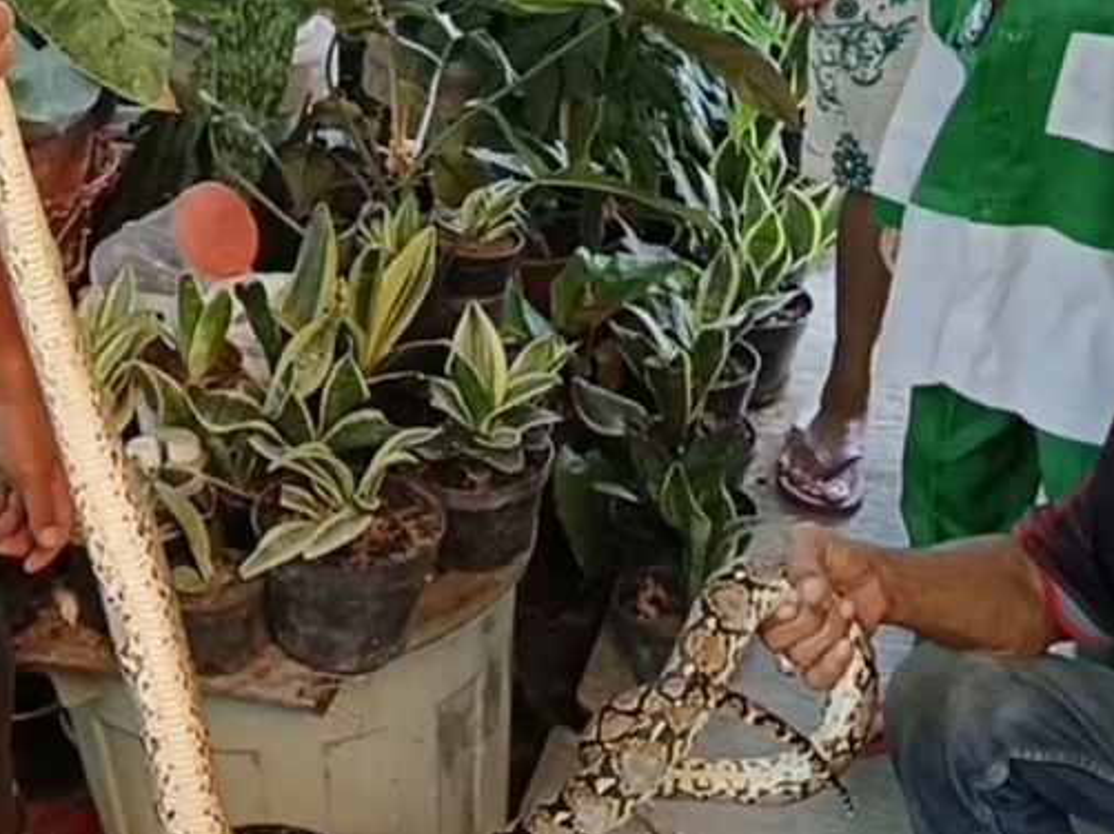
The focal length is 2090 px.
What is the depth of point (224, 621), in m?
1.90
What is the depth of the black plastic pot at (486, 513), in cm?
203.5
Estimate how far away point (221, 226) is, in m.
2.09
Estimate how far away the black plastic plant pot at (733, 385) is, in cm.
270.7
